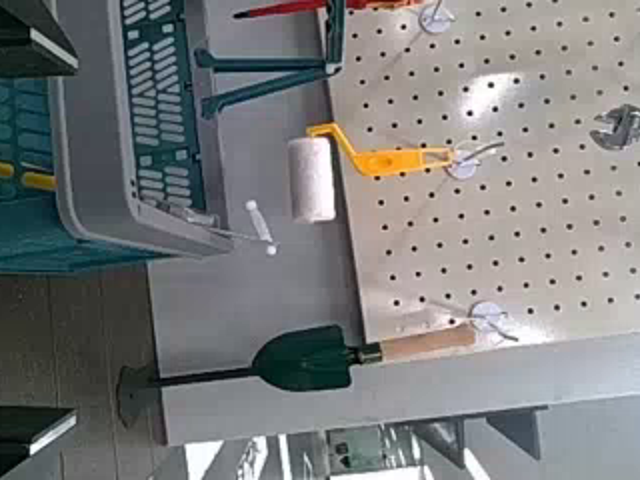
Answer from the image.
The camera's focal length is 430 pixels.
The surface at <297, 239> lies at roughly 53cm from the camera.
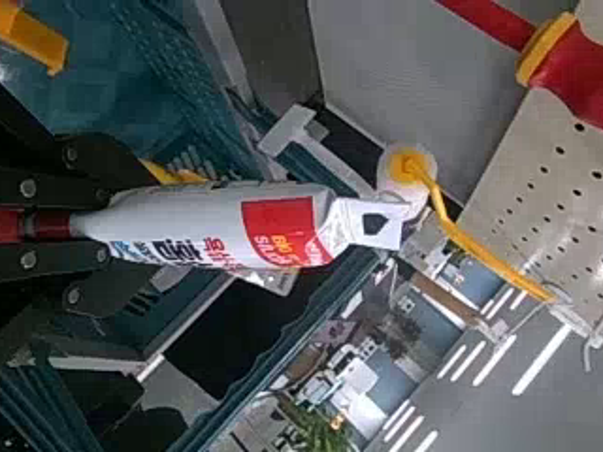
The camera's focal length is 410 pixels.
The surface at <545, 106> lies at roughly 25cm from the camera.
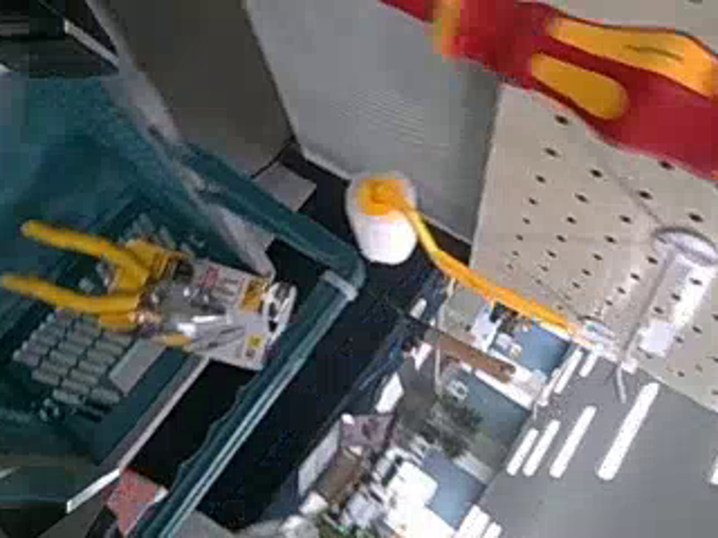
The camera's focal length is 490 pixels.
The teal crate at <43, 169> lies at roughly 36cm from the camera.
